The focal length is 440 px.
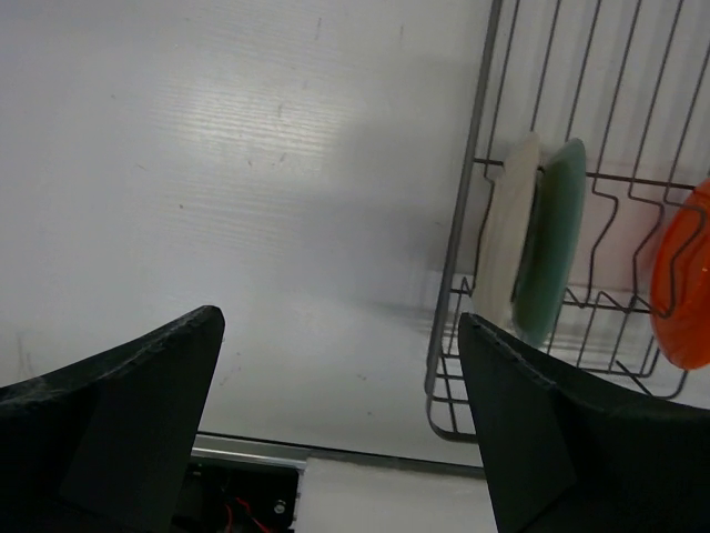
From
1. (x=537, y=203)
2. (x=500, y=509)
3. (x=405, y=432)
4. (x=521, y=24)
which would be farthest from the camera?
(x=405, y=432)

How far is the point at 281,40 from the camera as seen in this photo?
0.335 m

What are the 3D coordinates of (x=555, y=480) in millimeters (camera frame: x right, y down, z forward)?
(36, 37, 77)

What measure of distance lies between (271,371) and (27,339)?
228 mm

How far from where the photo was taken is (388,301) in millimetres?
394

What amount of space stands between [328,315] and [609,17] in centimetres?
32.9

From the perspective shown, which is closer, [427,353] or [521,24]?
[521,24]

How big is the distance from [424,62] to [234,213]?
0.646ft

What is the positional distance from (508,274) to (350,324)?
188 mm

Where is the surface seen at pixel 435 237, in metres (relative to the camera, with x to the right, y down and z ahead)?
(0.070, -0.029, 0.379)

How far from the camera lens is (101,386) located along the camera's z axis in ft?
0.267

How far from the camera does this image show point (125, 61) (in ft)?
1.107

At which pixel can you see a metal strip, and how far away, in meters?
(250, 450), 0.432 meters

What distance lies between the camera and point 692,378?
1.383 feet

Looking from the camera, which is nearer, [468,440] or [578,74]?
[578,74]

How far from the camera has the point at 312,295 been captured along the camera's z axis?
39.2cm

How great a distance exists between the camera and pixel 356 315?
39.8cm

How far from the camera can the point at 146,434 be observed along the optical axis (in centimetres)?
9.9
